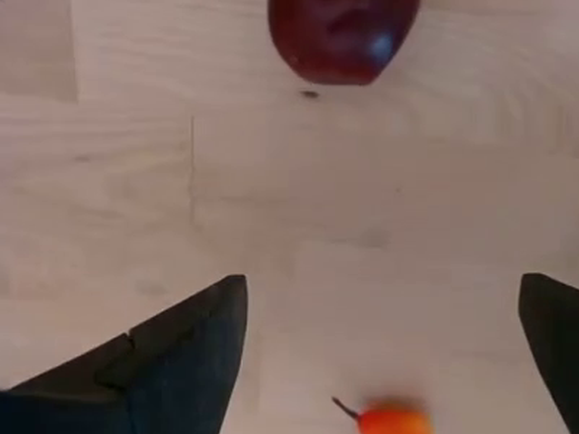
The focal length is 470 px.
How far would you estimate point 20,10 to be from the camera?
19.2cm

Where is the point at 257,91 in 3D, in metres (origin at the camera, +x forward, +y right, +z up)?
(0.186, -0.012, 0.050)

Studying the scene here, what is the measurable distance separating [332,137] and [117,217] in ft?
0.335

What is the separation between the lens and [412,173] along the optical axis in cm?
18.6

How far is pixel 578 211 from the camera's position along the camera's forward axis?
0.588ft

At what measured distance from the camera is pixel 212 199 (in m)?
0.204

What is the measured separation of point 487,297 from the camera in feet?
0.649

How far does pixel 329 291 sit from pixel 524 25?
0.436 ft

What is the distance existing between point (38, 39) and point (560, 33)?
0.201 m

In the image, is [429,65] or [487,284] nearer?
[429,65]

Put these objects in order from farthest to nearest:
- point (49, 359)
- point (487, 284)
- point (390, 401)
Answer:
point (49, 359), point (390, 401), point (487, 284)

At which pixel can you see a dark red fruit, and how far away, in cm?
(345, 15), 13.6 cm

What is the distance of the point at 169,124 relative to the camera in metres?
0.197

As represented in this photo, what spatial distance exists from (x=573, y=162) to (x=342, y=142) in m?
0.092

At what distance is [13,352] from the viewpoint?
0.818 feet

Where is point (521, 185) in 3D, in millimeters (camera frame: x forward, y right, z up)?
(180, 94, 13)

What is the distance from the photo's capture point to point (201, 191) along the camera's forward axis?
20.4cm

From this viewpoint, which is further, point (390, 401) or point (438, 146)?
point (390, 401)
